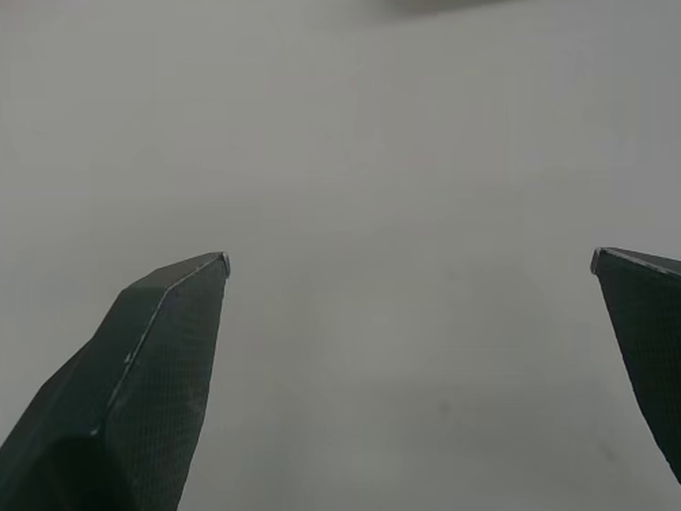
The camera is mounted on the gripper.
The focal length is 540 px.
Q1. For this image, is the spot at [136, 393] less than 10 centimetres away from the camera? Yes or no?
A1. Yes.

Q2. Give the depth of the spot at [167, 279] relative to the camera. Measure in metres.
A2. 0.078

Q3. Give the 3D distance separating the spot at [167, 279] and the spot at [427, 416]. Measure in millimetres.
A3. 66

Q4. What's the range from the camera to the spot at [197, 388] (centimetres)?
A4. 8.4

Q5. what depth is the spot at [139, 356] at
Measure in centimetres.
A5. 6.5

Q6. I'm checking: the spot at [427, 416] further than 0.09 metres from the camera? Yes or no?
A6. Yes.

